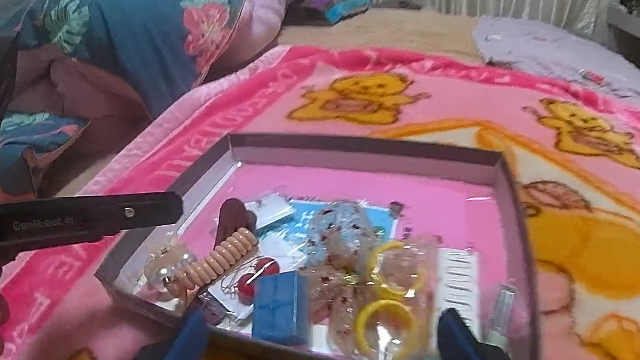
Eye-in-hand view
To fit around the small blue box, the fingers should spread 1.2 inches.
The scene depth at the lilac cloth is 26.7 inches.
